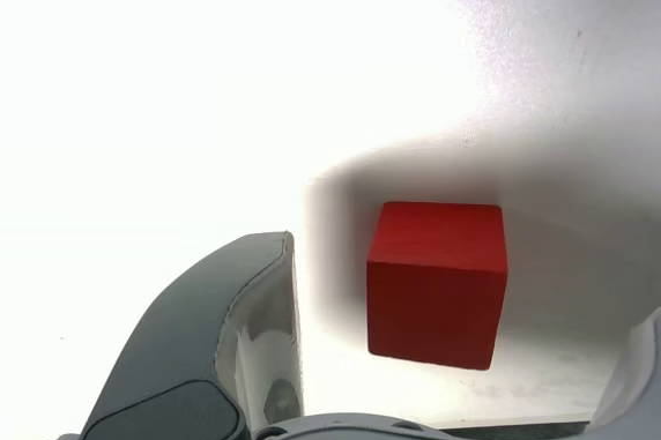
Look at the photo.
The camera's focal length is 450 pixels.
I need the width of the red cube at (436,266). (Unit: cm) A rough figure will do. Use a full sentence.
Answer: The estimated width of the red cube at (436,266) is 4 cm.
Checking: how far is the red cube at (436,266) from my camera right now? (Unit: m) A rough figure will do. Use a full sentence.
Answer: The distance from the camera to the red cube at (436,266) is 0.13 m.
